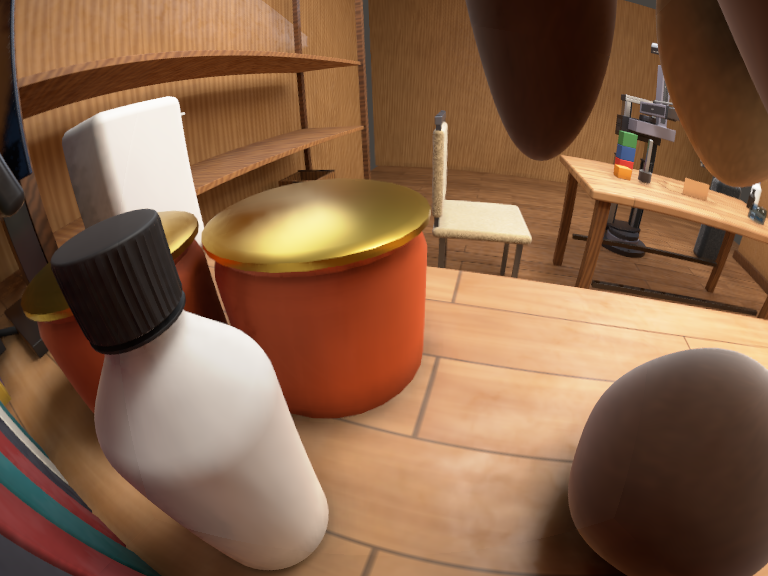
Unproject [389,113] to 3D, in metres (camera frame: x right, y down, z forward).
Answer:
(0.076, -2.418, 4.300)

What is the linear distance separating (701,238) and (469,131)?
3113mm

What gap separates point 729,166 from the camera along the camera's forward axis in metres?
0.138

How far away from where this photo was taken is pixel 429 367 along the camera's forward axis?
33.0 cm

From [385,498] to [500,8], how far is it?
28.6cm

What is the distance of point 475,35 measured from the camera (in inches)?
4.24

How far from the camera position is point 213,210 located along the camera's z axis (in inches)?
61.34

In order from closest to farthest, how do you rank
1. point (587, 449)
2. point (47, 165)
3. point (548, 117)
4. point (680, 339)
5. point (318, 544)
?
point (548, 117) → point (587, 449) → point (318, 544) → point (680, 339) → point (47, 165)

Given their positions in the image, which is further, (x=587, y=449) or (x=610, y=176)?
(x=610, y=176)

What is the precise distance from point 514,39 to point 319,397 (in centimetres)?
26.7

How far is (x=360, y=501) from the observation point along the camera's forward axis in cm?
21.5

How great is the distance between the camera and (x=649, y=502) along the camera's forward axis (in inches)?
4.16

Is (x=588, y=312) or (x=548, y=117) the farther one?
(x=588, y=312)

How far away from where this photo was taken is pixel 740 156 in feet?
0.423

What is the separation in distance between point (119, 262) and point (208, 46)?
5.938 ft

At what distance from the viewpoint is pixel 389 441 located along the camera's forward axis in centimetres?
26.0

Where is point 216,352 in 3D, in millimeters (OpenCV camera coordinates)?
(-62, 24, 114)

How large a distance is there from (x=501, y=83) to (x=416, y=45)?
4.733 m

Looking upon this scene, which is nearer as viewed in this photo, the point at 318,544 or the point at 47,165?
the point at 318,544

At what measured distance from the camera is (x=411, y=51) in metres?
3.731

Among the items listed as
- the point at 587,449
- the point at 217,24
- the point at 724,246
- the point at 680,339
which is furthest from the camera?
the point at 724,246

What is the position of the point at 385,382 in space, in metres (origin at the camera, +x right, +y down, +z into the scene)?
(0.001, 0.080, 0.280)

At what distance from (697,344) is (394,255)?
42.8cm
